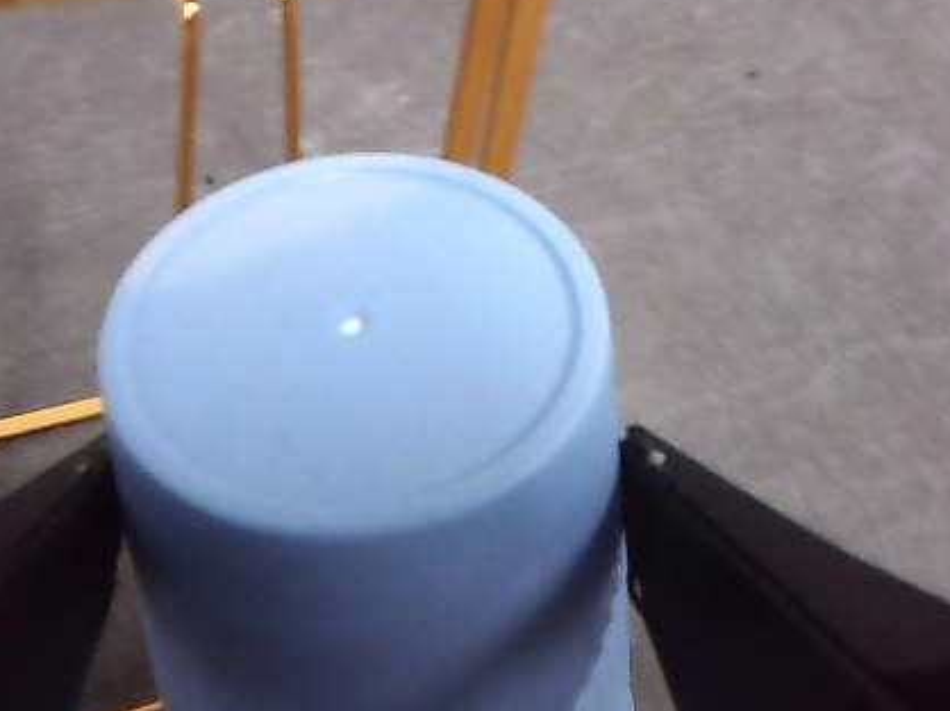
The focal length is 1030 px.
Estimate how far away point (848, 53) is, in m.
0.459
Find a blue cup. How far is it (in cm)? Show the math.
Position in the image: (357, 348)
Edges: (122, 498), (617, 469)
Span in pixels = sqrt((617 - 122)^2 + (498 - 469)^2) = 496 px
Actual span: about 5.2 cm
Distance from the camera = focal length * actual span / span in pixels = 1030 * 5.2 / 496 = 10.8 cm
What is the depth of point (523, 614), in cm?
10.4
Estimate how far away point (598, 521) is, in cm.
11.0
